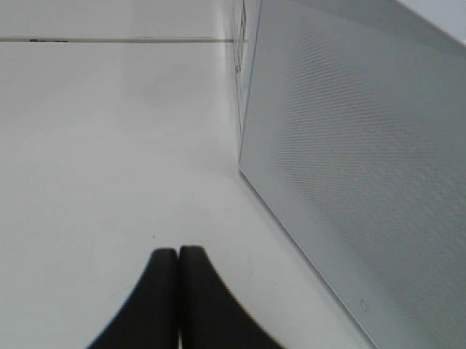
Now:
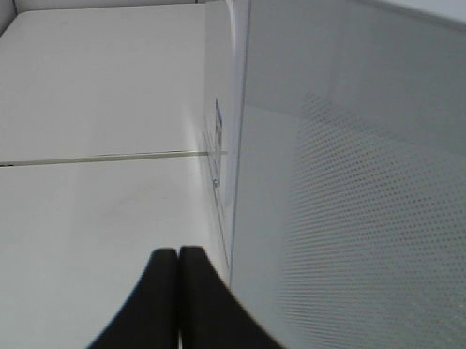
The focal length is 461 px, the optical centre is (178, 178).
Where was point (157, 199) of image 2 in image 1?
[188, 80]
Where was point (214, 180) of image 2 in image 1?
[236, 66]
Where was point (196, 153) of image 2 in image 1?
[223, 40]
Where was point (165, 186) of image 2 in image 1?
[195, 69]
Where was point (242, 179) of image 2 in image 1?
[256, 77]
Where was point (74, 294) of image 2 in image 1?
[125, 151]
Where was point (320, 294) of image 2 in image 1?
[299, 159]
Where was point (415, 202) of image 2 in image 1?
[357, 106]
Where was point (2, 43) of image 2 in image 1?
out of view
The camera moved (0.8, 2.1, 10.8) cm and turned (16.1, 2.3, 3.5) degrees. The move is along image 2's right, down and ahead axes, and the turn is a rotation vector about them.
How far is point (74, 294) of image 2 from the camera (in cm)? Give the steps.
Match in image 1: (125, 151)
Lens distortion: small
Without the rotation = (125, 151) rotated by (-16.1, -2.3, -3.5) degrees = (107, 286)
Shift in x = 107 - 74 = 33 px
Pixels from centre = 107 - 178 = -71 px
Depth = (focal length * move right - pixels from centre * move ahead) / shift = (461 * 0.8 - (-71) * 10.8) / 33 = (368.8 - (-766.8)) / 33 = 1135.6 / 33 = 34.4 cm
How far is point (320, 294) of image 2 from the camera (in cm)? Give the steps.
Match in image 1: (299, 159)
Lens distortion: small
Without the rotation = (299, 159) rotated by (-16.1, -2.3, -3.5) degrees = (285, 283)
Shift in x = 285 - 320 = -35 px
Pixels from centre = 285 - 178 = 107 px
Depth = (focal length * move right - pixels from centre * move ahead) / shift = (461 * 0.8 - 107 * 10.8) / (-35) = (368.8 - 1155.6) / (-35) = -786.8 / (-35) = 22.5 cm
